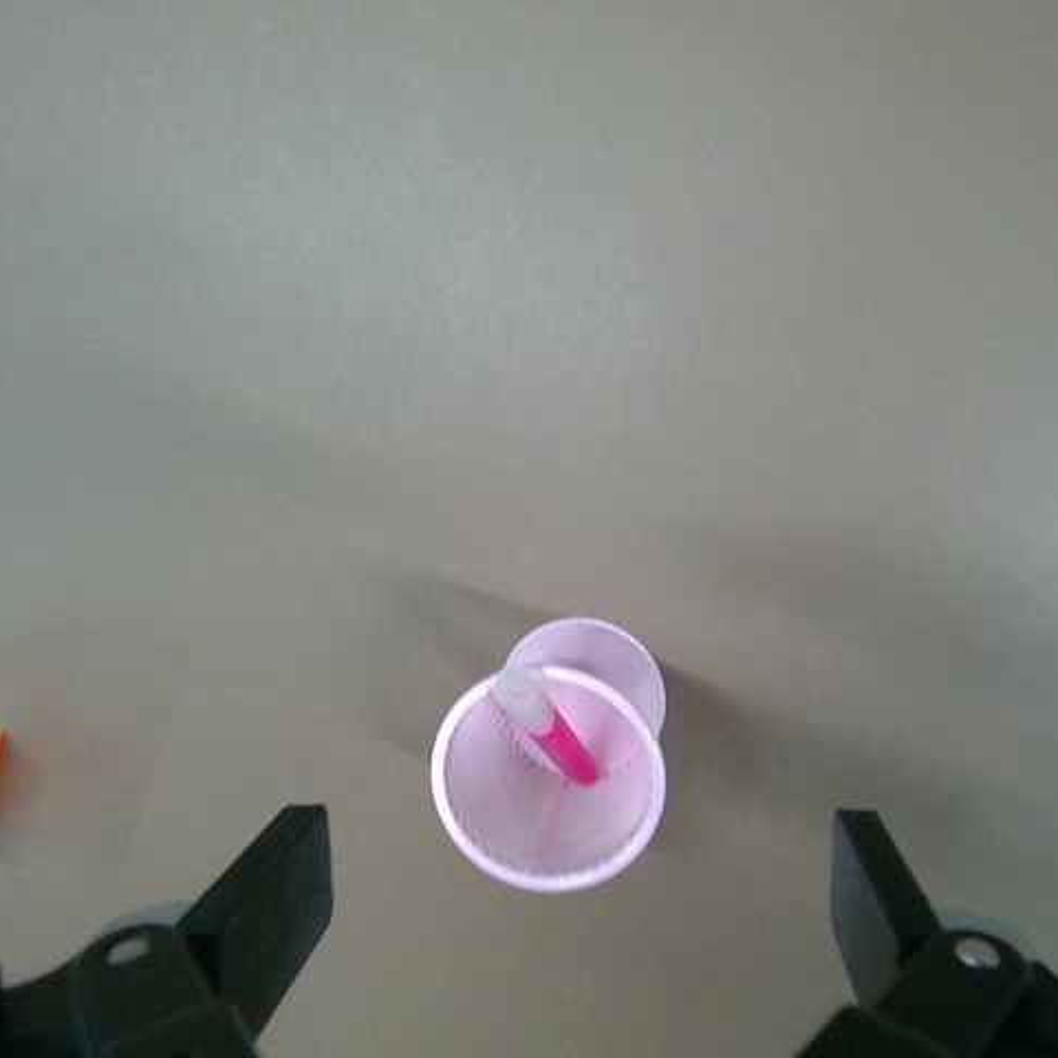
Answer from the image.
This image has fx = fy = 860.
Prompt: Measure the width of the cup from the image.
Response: Close to 11.8 cm.

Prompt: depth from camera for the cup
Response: Estimated at 35.5 cm.

